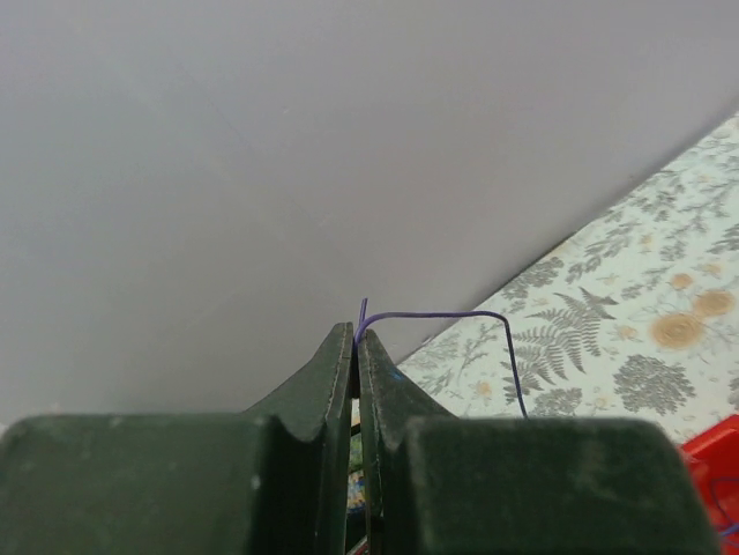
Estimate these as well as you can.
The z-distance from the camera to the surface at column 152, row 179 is 404 mm.
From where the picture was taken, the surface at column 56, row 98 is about 352 mm away.
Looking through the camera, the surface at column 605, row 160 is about 527 mm away.
